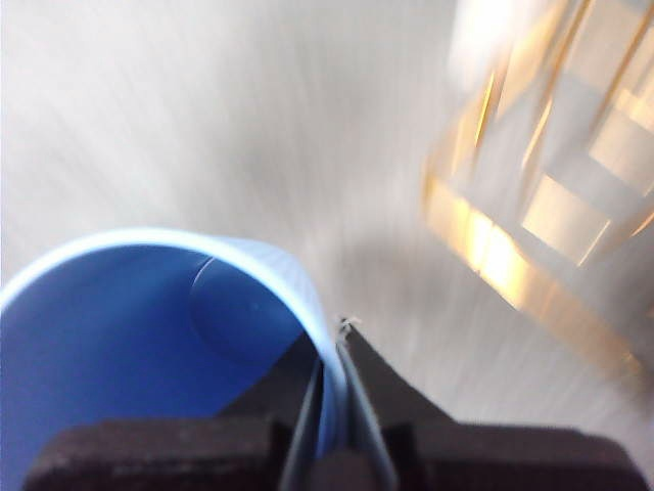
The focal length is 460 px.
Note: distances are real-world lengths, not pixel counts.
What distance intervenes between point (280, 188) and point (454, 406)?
0.537 ft

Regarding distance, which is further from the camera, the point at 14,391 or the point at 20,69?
the point at 20,69

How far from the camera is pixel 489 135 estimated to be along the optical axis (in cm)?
26.8

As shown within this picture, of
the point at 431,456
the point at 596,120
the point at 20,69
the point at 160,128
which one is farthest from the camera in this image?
the point at 20,69

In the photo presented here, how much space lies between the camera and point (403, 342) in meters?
0.258

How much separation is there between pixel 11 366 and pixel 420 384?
0.632ft

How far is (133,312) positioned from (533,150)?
222mm

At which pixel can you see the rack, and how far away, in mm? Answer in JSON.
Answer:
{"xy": [510, 267], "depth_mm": 253}

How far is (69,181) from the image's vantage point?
0.332 m

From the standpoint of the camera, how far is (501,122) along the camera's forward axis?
0.268 m

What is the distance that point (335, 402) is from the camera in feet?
0.355

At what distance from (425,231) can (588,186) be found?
8.9cm

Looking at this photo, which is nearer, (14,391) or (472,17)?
(14,391)

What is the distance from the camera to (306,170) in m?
0.292

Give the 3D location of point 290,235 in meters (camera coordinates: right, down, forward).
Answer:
(-0.028, -0.005, 0.287)

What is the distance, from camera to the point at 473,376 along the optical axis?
0.808ft

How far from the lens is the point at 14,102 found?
357 millimetres

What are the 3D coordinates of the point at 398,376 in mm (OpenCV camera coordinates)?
(13, 28, 98)
